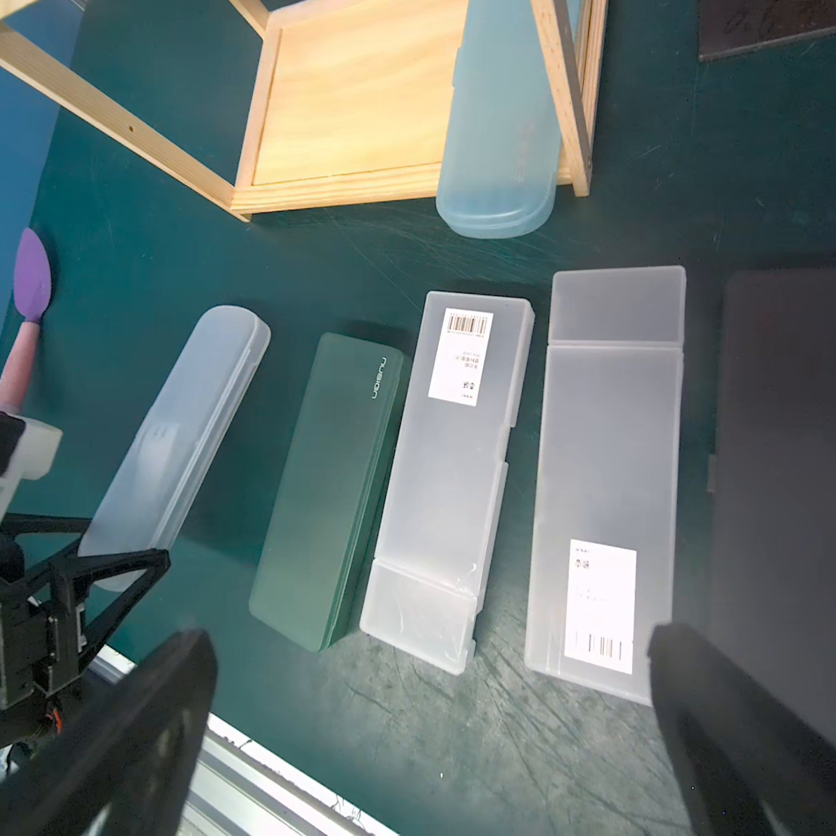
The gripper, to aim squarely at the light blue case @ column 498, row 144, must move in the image up.
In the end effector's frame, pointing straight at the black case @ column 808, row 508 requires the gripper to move down.
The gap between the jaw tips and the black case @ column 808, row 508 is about 9 inches.
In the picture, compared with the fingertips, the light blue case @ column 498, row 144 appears higher.
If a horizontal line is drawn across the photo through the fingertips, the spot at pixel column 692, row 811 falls below it.
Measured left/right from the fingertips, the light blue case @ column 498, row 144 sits 2 inches right.
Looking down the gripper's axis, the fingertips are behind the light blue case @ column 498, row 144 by 11 inches.
